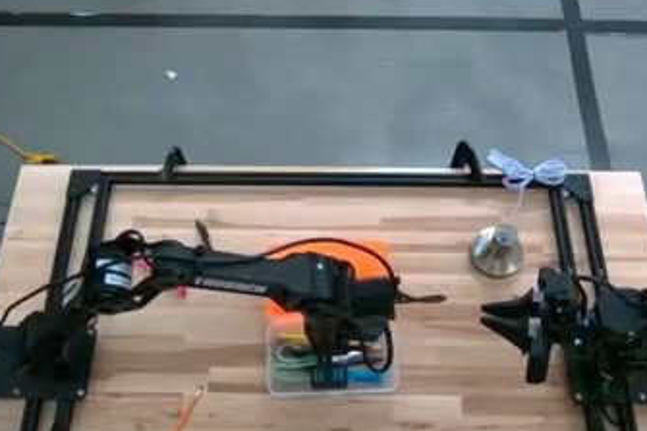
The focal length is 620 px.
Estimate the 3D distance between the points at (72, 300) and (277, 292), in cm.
26.7
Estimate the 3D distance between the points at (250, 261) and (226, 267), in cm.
3.2
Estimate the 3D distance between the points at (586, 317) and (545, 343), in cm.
7.4
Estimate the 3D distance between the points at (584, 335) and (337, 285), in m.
0.349
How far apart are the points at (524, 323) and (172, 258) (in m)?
0.488
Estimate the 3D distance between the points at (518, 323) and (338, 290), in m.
0.267
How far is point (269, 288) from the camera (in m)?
0.759
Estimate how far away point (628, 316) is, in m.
0.766
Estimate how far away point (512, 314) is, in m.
0.919
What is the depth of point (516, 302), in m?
0.911
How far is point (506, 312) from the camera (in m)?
0.919
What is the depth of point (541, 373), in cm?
82.9
